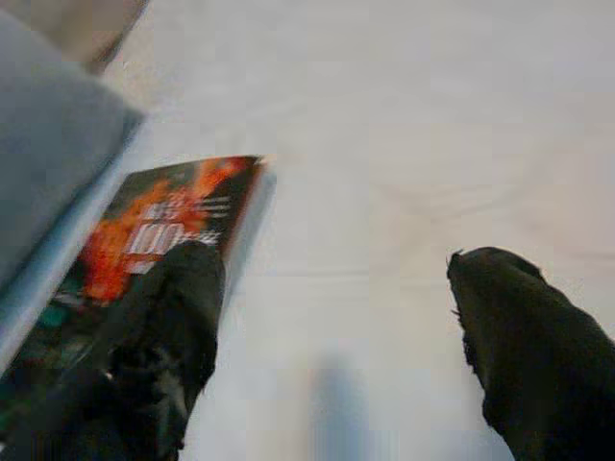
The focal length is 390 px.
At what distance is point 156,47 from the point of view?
53.7 centimetres

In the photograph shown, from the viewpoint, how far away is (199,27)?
1.717ft

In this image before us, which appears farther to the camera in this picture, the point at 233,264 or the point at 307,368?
the point at 233,264

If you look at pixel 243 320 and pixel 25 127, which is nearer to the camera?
pixel 243 320

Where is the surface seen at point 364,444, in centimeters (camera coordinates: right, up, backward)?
(2.5, -9.5, -17.2)

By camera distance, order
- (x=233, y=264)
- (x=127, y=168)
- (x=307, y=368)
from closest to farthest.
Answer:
(x=307, y=368), (x=233, y=264), (x=127, y=168)

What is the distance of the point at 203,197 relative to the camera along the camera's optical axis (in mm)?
277

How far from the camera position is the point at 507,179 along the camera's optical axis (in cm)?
21.9

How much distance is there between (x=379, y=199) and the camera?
0.24 m

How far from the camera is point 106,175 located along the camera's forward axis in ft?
1.24

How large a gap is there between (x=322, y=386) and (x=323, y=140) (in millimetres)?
176

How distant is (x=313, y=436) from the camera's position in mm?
181

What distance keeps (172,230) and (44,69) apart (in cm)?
19.4

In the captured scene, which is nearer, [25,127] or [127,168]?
[25,127]

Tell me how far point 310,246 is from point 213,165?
0.11 metres

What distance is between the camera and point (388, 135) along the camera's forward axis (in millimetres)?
272

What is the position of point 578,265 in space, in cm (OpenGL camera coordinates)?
(12.5, -1.7, -17.9)

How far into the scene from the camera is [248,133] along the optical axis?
0.33 meters

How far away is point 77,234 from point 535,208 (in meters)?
0.34

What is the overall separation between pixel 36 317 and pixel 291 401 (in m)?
0.23

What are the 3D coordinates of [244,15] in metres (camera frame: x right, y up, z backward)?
(-0.078, 0.268, -0.489)

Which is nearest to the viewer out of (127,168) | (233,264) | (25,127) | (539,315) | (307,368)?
(539,315)

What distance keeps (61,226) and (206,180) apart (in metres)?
0.16
